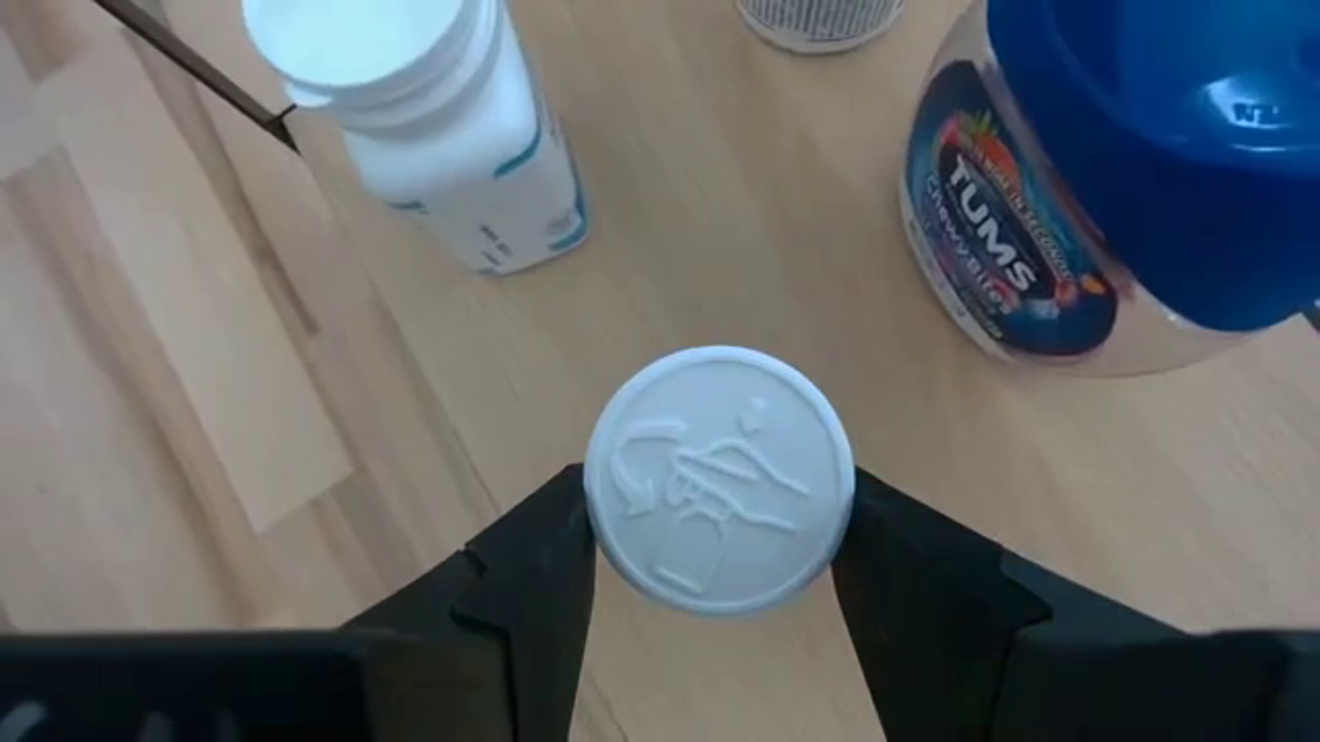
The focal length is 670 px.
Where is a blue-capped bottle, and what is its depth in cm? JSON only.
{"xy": [1114, 186], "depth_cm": 9.5}
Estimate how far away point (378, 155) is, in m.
0.123
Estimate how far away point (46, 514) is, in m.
0.241
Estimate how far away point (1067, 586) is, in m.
0.066
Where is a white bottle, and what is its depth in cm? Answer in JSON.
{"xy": [438, 126], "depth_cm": 11.9}
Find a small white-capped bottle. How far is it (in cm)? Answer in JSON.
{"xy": [716, 508], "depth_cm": 9.3}
